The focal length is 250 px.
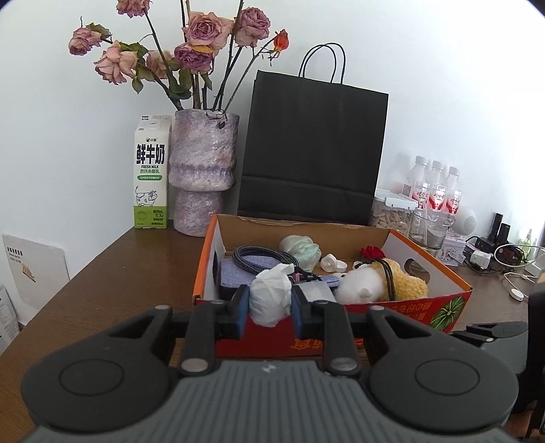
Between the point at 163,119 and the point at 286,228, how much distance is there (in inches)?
12.93

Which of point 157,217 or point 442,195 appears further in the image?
point 442,195

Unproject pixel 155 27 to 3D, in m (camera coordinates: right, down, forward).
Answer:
(-0.277, -0.485, 0.422)

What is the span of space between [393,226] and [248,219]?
30.2cm

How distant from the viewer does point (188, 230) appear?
0.48m

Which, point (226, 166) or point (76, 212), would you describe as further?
point (76, 212)

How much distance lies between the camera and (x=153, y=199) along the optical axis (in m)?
0.47

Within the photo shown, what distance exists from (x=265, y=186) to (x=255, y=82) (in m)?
0.19

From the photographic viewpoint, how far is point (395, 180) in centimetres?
56.7

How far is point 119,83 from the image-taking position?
0.30 m

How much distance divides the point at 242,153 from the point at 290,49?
0.27 metres

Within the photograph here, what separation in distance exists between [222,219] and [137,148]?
0.23 m

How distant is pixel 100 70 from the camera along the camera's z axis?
26.1cm

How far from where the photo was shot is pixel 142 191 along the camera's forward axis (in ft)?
1.51

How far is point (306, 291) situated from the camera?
249mm

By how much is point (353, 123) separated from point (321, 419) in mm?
465

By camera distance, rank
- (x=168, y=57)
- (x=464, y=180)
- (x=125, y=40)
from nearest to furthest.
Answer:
(x=168, y=57), (x=125, y=40), (x=464, y=180)

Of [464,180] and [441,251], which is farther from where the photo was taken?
[464,180]

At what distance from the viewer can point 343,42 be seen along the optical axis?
0.46 metres

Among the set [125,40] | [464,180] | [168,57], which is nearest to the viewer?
[168,57]

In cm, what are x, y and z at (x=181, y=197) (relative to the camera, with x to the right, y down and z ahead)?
(-17.2, -5.9, 46.9)

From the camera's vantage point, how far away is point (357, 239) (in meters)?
0.43

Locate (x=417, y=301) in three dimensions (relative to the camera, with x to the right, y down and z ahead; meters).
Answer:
(0.150, 0.075, 0.221)
